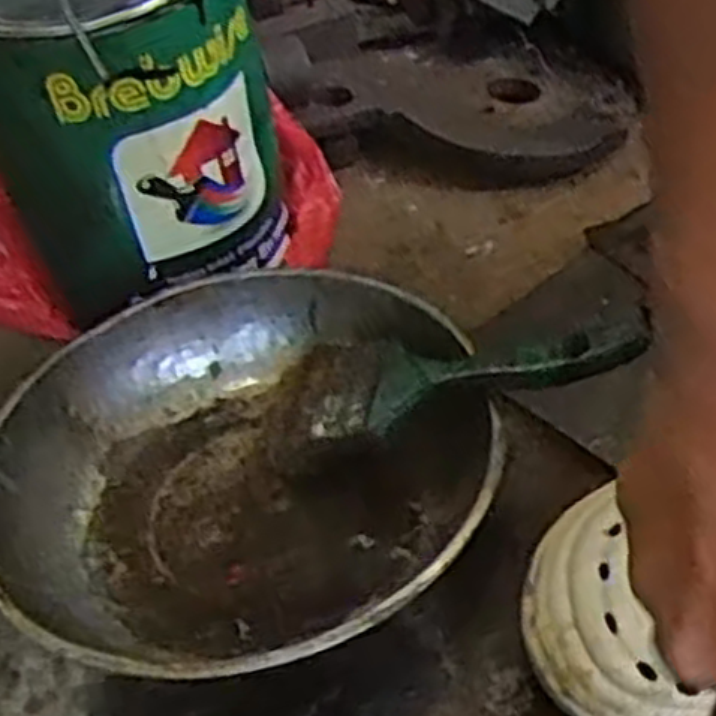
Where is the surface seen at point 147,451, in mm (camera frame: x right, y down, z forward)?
(-116, 52, 602)

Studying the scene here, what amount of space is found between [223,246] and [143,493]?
0.158m

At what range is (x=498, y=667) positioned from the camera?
477mm

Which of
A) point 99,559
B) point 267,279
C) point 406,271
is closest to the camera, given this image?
point 99,559

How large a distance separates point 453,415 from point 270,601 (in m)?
0.125

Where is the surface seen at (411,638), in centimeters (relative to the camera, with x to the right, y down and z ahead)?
(2.5, 12.9, 49.7)

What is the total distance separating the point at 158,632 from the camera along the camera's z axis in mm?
512

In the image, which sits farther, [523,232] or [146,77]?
[523,232]

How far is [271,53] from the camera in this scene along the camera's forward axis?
0.761 meters

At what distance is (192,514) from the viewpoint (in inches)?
22.43

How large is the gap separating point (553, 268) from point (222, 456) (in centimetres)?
24.4

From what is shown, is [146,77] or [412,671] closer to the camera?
[412,671]

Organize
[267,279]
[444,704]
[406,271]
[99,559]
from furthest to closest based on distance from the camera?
[406,271], [267,279], [99,559], [444,704]

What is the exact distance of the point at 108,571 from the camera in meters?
0.544

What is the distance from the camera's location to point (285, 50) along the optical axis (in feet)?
2.531

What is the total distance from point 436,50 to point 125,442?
0.445 m

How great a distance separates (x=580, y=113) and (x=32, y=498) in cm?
45.2

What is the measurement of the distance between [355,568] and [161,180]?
9.47 inches

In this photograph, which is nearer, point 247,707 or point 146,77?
point 247,707

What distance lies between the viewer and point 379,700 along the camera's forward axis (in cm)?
47.9

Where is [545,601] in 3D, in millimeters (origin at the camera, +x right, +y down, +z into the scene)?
(77, 100, 438)

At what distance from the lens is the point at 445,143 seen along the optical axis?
765 millimetres

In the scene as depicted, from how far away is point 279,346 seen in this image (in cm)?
63.2
